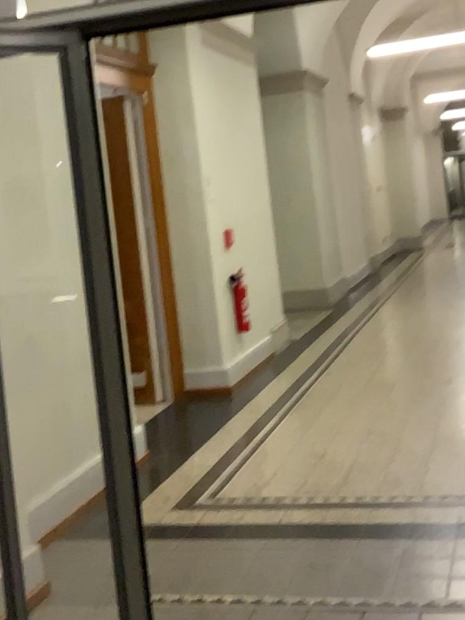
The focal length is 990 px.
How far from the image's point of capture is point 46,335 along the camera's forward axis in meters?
4.80

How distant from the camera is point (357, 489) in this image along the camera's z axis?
491 cm

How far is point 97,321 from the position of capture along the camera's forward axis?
3271mm

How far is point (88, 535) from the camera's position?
15.4 ft

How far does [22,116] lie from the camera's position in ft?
13.0

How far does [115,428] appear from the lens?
3298mm

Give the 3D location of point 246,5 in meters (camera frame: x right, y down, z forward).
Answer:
(0.05, -0.97, 3.09)

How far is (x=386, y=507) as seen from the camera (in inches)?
184

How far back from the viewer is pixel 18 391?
463 centimetres

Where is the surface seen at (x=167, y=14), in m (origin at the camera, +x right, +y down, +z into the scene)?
(-0.20, -0.91, 3.00)

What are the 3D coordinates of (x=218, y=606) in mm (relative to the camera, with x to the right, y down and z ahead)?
(-53, 1077, 3794)

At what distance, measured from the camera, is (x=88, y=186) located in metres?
3.19
